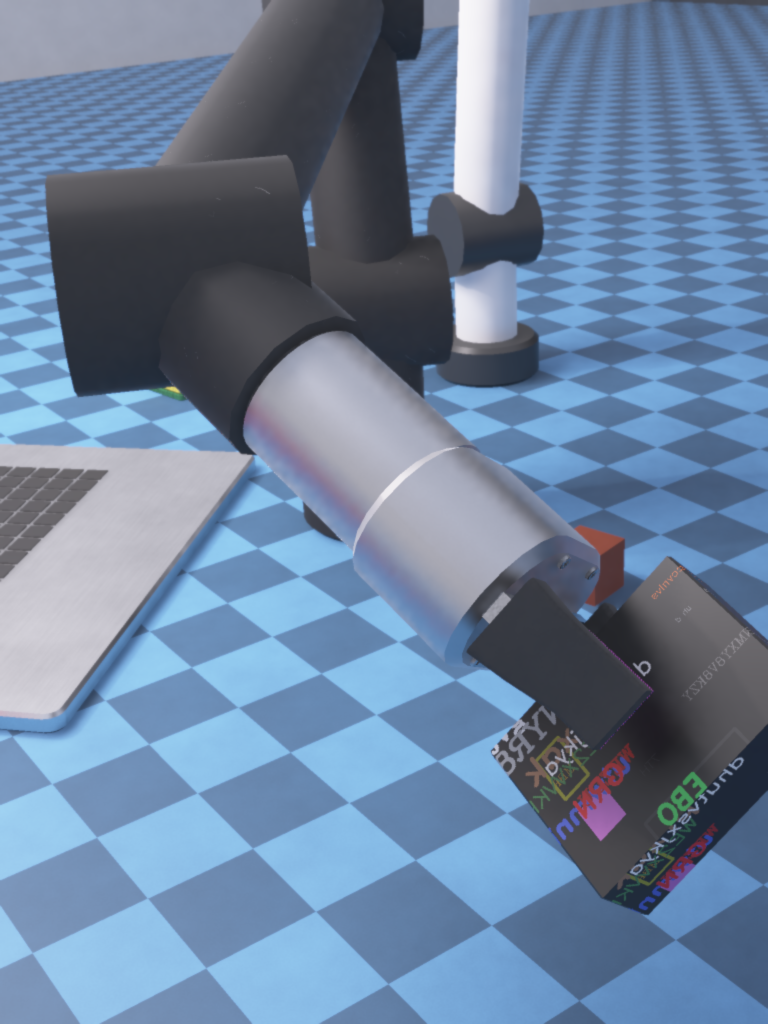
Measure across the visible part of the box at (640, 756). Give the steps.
Actual size ≈ 8.7 cm
Edges: (561, 844), (755, 630)
Apparent size = √((755 - 561)² + (844 - 630)²) = 289 px
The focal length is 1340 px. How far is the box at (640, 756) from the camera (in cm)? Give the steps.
Depth = focal length × actual size / apparent size = 1340 × 8.7 / 289 = 40.3 cm
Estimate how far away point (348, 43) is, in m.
0.70
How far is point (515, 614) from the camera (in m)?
0.39
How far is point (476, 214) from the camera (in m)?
1.08
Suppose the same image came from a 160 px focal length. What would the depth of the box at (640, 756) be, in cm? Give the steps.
Depth = focal length × actual size / apparent size = 160 × 8.7 / 289 = 4.8 cm
